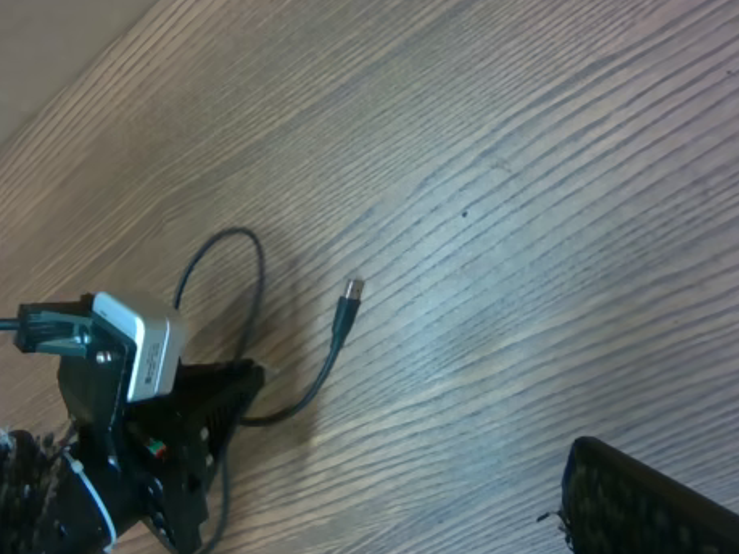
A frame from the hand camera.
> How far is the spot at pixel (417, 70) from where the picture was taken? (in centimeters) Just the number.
35.6
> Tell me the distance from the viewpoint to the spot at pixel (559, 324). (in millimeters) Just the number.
329
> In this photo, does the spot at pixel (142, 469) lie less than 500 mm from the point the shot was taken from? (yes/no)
yes
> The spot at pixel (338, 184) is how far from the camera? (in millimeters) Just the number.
369
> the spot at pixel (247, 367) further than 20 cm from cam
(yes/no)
yes
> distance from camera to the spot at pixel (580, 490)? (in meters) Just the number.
0.096
